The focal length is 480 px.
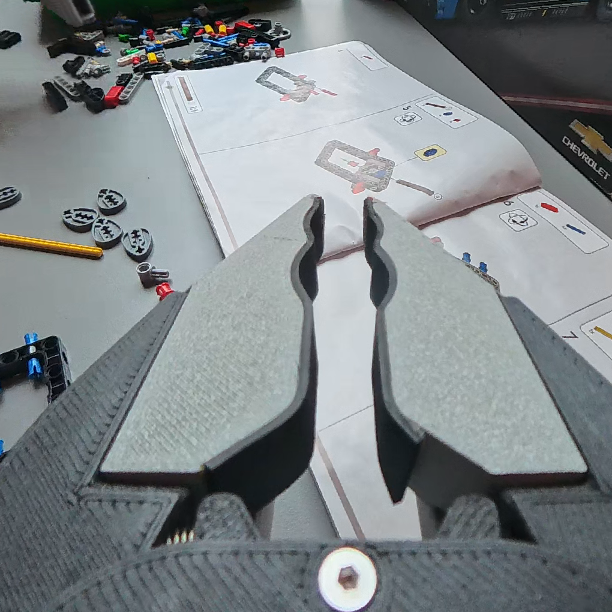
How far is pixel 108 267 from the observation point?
0.27 metres

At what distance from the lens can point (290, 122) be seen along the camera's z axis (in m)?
0.34

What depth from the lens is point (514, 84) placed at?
1.091ft

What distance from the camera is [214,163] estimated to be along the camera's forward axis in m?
0.31

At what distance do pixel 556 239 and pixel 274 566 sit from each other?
245mm

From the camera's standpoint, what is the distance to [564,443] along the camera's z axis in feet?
0.22

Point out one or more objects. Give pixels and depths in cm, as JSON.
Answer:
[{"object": "open white paper instruction booklet", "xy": [330, 120], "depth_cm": 34.1}]

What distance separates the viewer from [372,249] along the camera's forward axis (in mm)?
123

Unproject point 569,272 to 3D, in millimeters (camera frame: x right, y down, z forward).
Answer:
(134, -18, 233)

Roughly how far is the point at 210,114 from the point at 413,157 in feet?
0.54

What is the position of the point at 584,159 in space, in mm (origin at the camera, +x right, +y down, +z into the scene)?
(178, -94, 285)

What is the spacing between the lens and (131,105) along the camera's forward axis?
0.38 metres

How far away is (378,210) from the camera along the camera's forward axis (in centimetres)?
12.3

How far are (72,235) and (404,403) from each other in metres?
0.26
